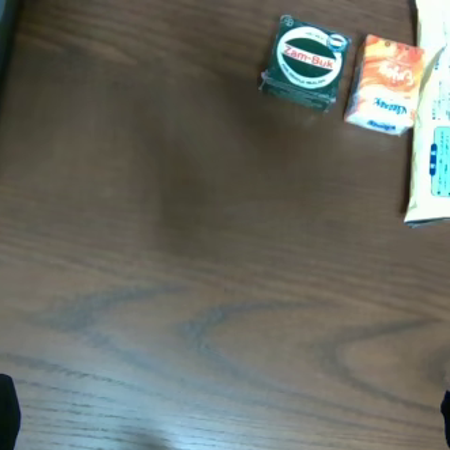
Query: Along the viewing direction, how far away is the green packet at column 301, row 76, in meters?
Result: 0.360 meters.
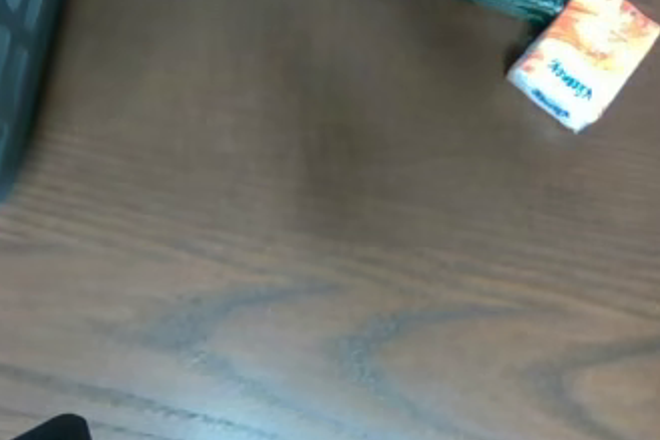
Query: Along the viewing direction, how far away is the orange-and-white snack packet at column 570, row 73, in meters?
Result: 0.354 meters.
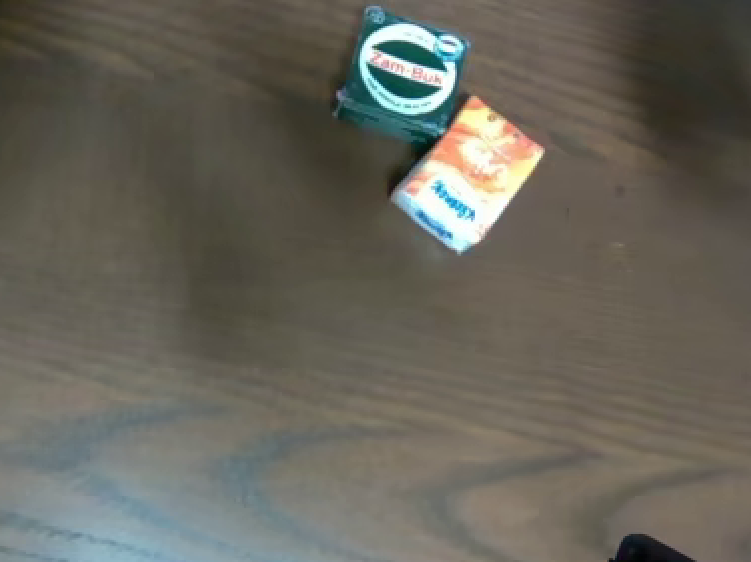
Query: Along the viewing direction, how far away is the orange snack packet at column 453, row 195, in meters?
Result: 0.354 meters.
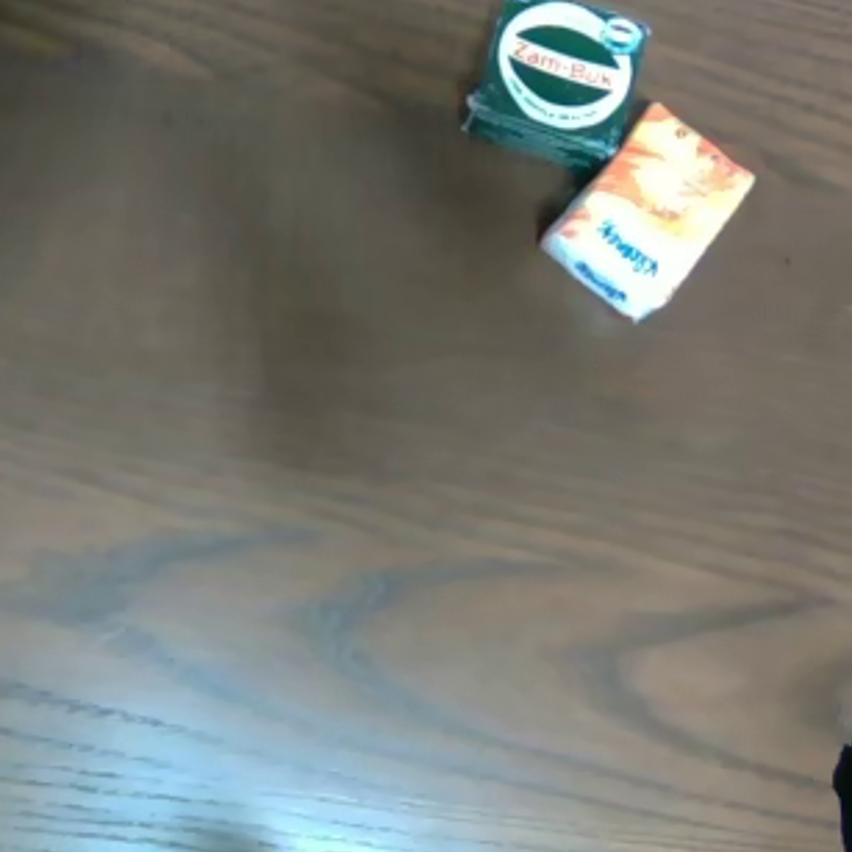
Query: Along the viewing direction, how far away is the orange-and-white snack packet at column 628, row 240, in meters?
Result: 0.354 meters.
